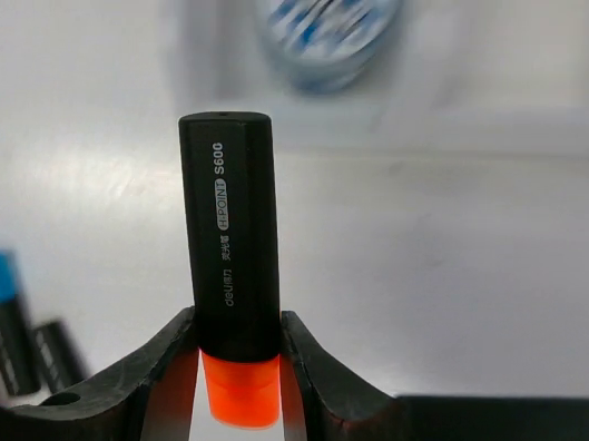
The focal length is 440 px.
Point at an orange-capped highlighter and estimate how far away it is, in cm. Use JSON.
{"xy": [227, 147], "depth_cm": 10.9}
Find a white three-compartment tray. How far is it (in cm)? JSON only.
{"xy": [477, 75], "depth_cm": 25.7}
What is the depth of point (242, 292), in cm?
12.6
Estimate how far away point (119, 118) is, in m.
0.279
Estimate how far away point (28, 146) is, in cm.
28.7
